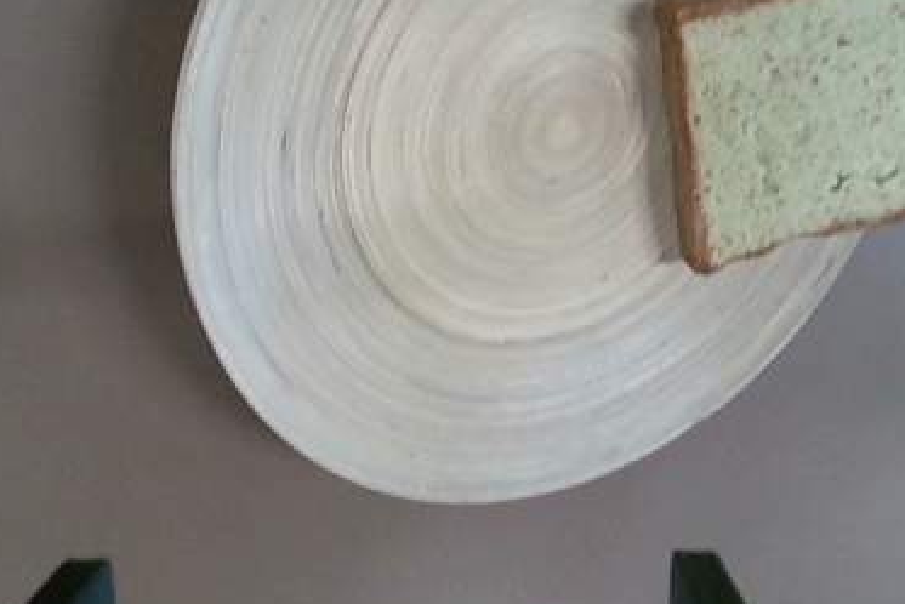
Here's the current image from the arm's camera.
**gripper to the bread at (845, 93): go left or go right?**
Right.

**What move in the plane normal to the approach direction makes the tool tip face the plate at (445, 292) head-on, in centimeters?**
0.6 centimetres right and 1.8 centimetres up.

**Please tell me how far I should go up or down in the gripper's own frame to center on the bread at (845, 93). I need it in centimeters.**
9.3 centimetres up.

**In this picture, how far from the camera is the plate, in centimeters?**
35.5 centimetres.

**If the end effector travels 13 centimetres straight along where it's pointed, does it stop short of the bread at (845, 93)? Reply YES or NO.**
YES.

